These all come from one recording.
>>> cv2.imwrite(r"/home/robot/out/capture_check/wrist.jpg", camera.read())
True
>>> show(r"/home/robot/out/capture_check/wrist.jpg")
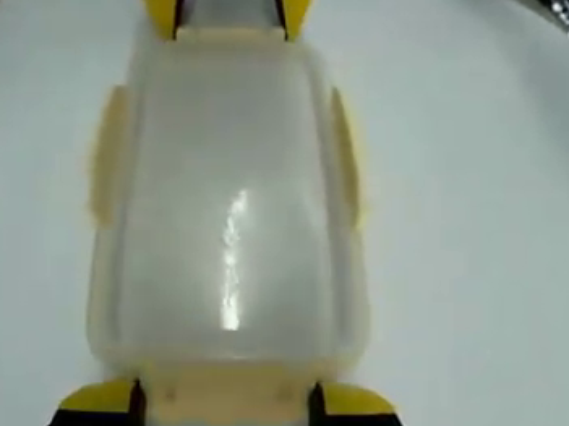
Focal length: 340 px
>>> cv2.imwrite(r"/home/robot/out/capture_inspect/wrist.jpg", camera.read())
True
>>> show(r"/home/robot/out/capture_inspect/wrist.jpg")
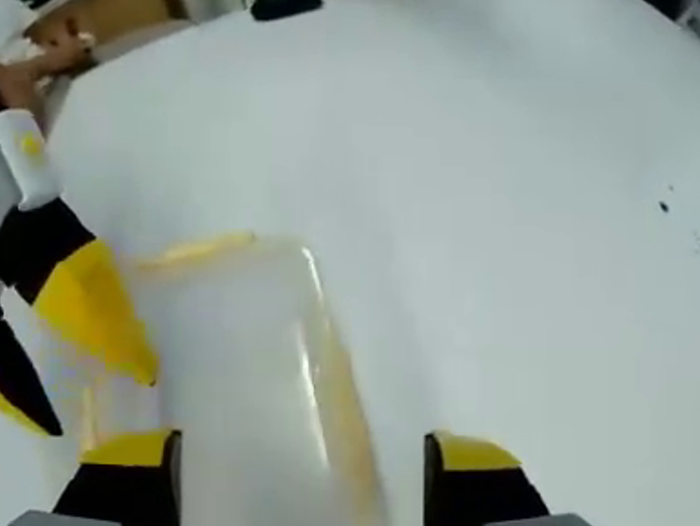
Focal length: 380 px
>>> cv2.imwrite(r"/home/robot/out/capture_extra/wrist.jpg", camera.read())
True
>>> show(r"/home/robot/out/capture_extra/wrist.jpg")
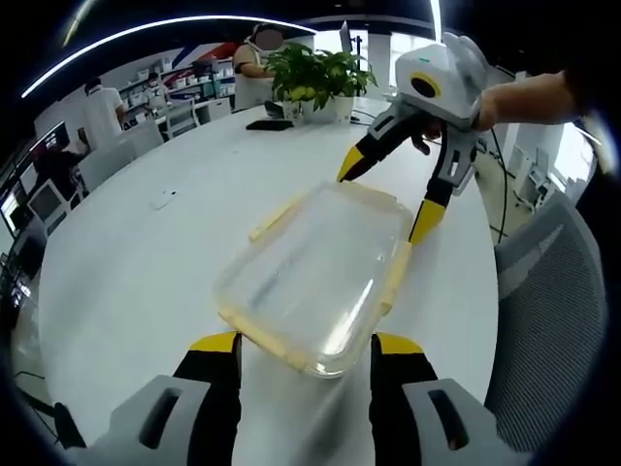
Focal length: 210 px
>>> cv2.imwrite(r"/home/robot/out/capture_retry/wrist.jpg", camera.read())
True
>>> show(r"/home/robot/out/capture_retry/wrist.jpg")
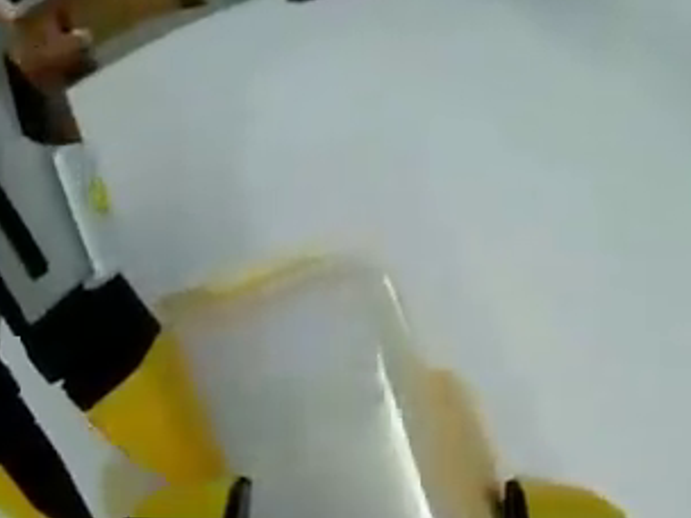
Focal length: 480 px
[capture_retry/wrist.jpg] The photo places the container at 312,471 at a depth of nineteen centimetres.
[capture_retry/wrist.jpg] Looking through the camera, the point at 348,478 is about nineteen centimetres away.
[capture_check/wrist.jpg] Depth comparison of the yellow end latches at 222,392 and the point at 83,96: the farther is the point at 83,96.
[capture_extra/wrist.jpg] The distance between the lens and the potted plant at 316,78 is fifty-two centimetres.
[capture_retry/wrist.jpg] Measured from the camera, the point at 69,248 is nine centimetres away.
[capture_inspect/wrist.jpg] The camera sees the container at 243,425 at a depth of nineteen centimetres.
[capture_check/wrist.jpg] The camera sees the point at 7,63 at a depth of sixteen centimetres.
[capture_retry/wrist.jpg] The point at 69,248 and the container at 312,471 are fifteen centimetres apart.
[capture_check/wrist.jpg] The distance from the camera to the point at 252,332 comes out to thirteen centimetres.
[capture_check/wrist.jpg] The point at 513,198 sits eighteen centimetres from the camera.
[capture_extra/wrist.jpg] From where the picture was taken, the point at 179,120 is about two hundred sixteen centimetres away.
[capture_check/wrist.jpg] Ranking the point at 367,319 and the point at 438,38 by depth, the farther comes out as the point at 438,38.
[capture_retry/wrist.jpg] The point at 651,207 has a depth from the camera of twenty-two centimetres.
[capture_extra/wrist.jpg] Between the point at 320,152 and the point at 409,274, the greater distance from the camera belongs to the point at 320,152.
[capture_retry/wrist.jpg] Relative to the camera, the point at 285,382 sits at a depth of twenty-two centimetres.
